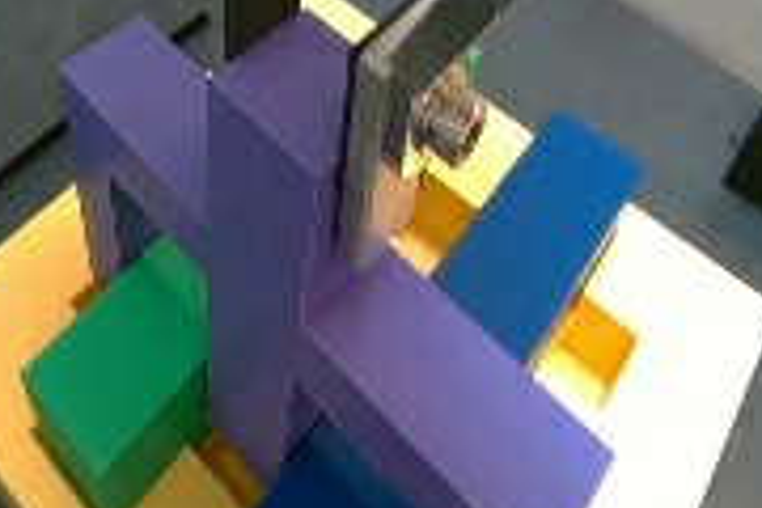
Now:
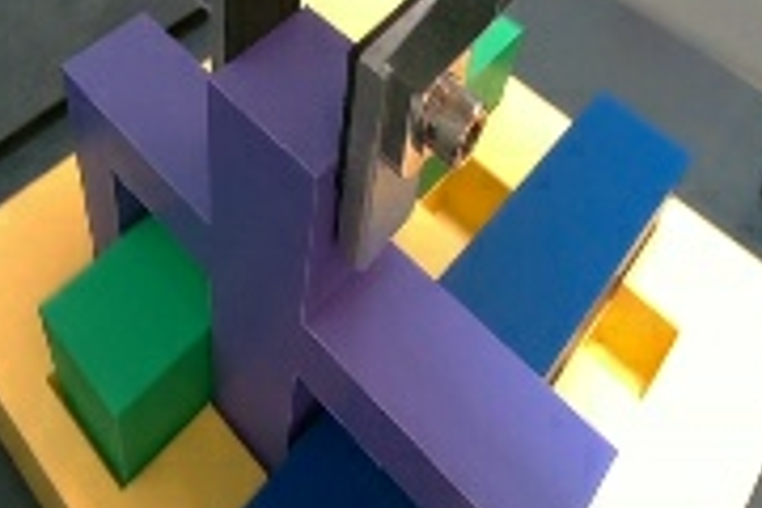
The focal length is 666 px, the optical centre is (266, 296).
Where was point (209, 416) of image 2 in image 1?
[188, 457]
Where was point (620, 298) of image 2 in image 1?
[581, 307]
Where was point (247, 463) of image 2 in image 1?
[230, 504]
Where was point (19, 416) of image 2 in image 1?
[5, 471]
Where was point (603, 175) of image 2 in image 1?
[559, 194]
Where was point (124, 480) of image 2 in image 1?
out of view
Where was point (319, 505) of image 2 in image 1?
out of view
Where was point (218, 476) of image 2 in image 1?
out of view
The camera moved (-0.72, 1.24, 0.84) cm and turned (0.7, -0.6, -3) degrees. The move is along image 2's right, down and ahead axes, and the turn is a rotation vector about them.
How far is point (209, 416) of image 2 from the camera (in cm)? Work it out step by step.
Same point in image 1: (188, 457)
Lens distortion: small, but non-square pixels can throw off triangulation
Depth by eye ≈ 20.3 cm
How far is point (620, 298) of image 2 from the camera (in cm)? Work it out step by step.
Same point in image 1: (581, 307)
Lens distortion: small
Corrected for the turn = (581, 307) rotated by (-0.7, 0.6, 3) degrees = (588, 332)
Parallax in y = 332 − 298 = 34 px
Pixels from centre = 332 − 296 = 36 px
Depth = (focal length × move down − pixels from centre × move ahead) / parallax = (666 × 1.24 − 36 × 0.84) / 34 = (825.84 − 30.24) / 34 = 795.6 / 34 = 23.4 cm
